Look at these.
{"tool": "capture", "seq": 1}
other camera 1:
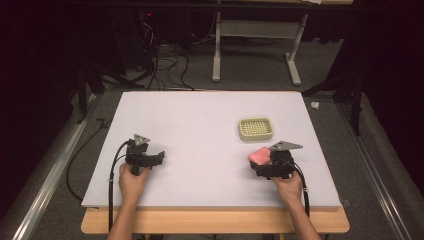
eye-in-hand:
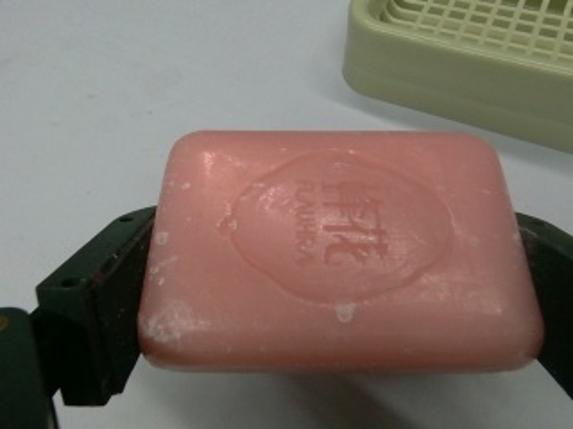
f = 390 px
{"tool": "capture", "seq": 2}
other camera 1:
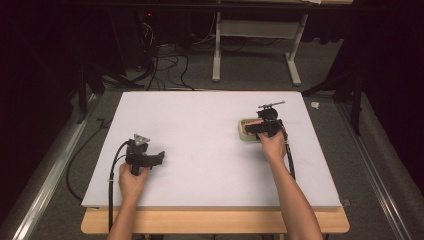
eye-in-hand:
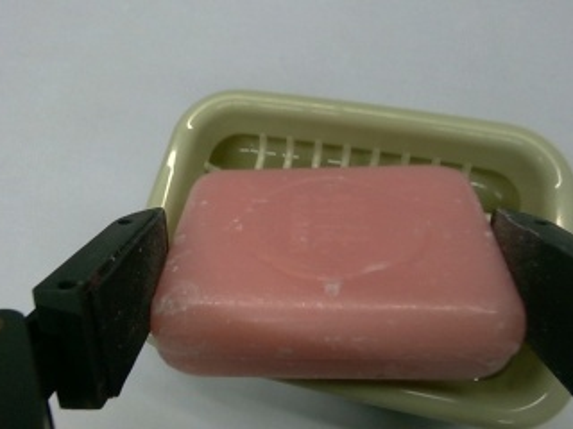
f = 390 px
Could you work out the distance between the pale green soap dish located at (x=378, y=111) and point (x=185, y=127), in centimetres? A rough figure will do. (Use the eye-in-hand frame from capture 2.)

Approximately 6 centimetres

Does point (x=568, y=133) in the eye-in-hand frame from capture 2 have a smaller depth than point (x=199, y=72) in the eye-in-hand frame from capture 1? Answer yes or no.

Yes

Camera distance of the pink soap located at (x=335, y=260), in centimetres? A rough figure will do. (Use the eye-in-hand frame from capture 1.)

Approximately 7 centimetres

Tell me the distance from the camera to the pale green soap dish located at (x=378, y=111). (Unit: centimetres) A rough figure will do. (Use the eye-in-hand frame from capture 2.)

Approximately 12 centimetres

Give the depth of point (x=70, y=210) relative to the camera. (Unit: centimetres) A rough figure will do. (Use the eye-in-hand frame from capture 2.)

Approximately 16 centimetres

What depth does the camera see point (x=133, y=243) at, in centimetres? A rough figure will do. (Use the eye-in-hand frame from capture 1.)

Approximately 8 centimetres

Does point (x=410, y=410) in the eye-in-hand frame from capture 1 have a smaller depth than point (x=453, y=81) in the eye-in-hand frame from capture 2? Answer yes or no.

Yes

